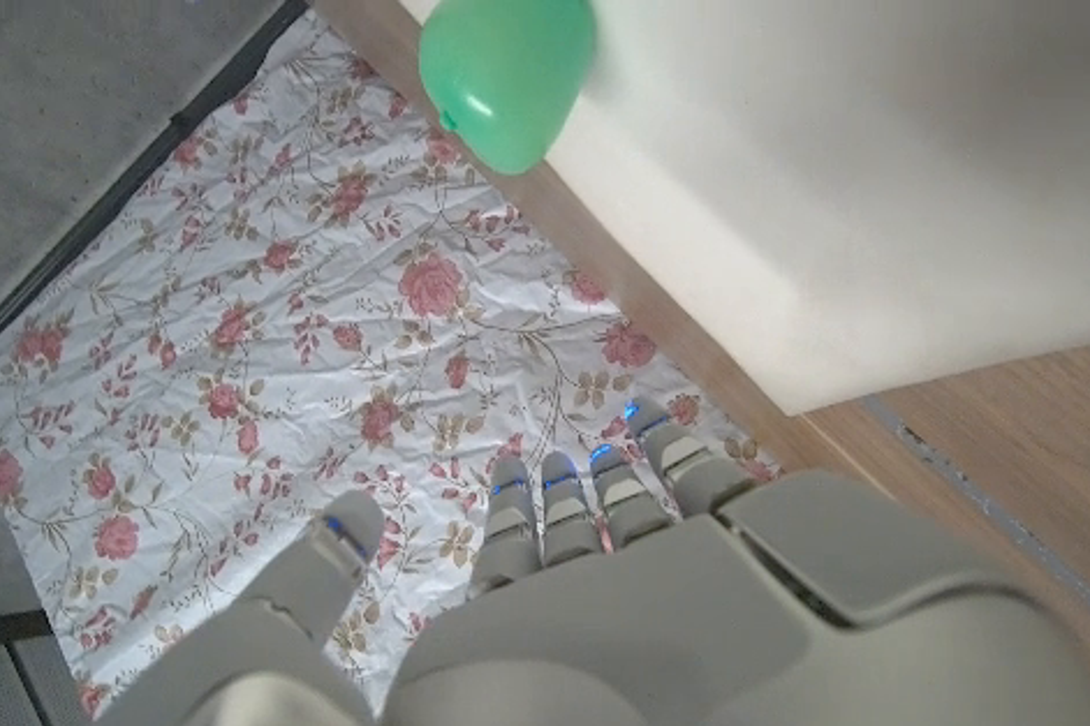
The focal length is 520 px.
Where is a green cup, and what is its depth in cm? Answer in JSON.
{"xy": [507, 77], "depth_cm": 20.6}
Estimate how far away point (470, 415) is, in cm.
63.0
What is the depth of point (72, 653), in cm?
69.8
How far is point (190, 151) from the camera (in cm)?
84.3
